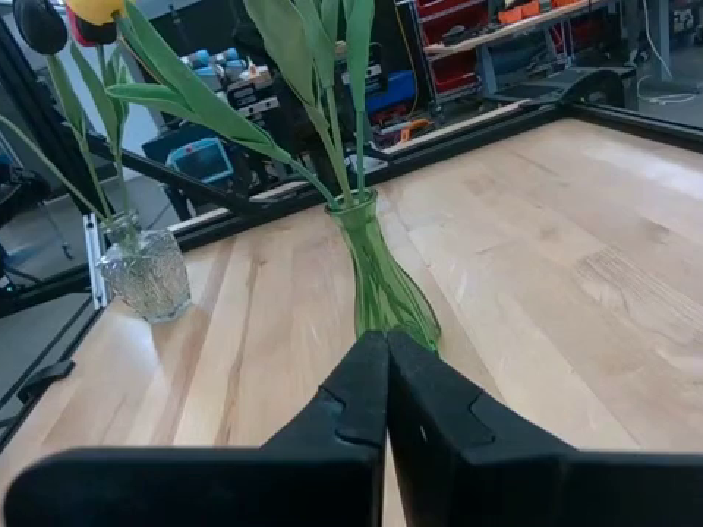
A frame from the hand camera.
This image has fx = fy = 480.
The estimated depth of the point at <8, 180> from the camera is 82 cm.
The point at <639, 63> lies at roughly 366 cm from the camera.
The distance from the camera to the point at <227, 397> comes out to 38 cm.
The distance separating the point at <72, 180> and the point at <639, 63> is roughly 424 cm.
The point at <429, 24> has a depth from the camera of 383 cm.
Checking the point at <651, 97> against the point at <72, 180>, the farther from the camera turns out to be the point at <651, 97>.
